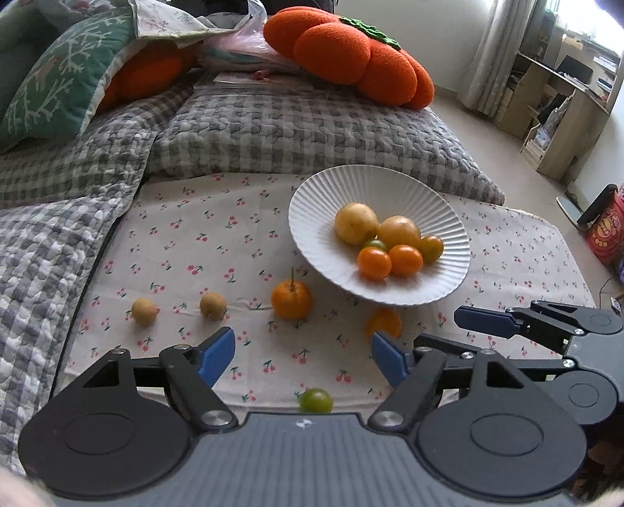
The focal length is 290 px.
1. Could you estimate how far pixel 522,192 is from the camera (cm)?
The distance between the lens and pixel 522,192 is 121.8 cm.
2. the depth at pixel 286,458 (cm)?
From the viewpoint of this photo, pixel 286,458 is 4.9 cm away.
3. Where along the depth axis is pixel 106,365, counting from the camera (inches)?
Pixel 106,365 appears at a camera distance of 3.0 in.
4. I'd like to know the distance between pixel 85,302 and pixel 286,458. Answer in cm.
Taking depth into account, pixel 85,302 and pixel 286,458 are 32.2 cm apart.
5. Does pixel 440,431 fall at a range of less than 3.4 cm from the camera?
no
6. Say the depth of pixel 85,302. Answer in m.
Pixel 85,302 appears at a camera distance of 0.260 m.
